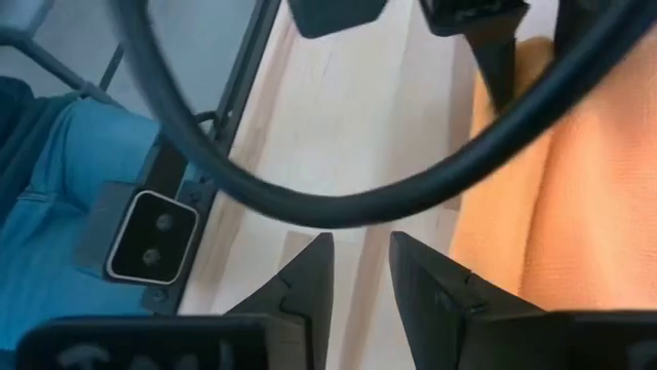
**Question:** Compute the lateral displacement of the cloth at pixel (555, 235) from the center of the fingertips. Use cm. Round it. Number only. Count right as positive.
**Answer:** 9

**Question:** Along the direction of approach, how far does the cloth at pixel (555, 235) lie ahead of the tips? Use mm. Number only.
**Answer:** 28

